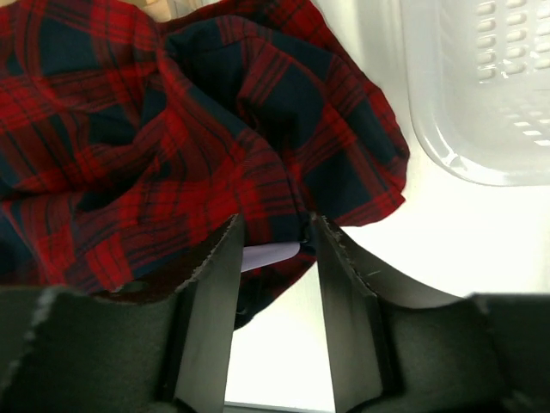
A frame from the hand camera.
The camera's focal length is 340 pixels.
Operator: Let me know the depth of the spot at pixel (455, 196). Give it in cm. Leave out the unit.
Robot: 27.3
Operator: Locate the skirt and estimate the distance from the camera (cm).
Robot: (129, 129), 29.1 centimetres
